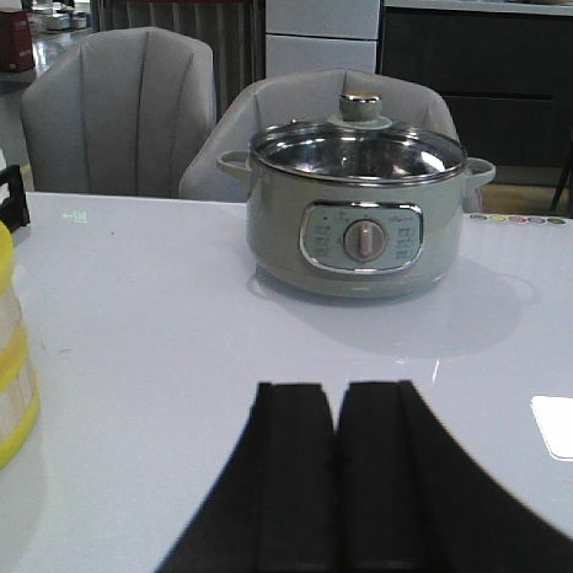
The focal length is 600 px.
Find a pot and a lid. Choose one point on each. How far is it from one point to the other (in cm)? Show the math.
Pot: pixel (355, 198), depth ≈ 56.4 cm
Lid: pixel (373, 154), depth ≈ 64.2 cm
Offset in the image plane ≈ 5.9 cm
Depth offset = 64.2 - 56.4 = 7.8 cm
Total distance = √(offset in the image plane² + depth offset²) = √(5.9² + 7.8²) = 9.8 cm
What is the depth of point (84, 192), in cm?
155.0
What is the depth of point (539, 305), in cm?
65.7
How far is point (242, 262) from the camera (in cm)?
71.4
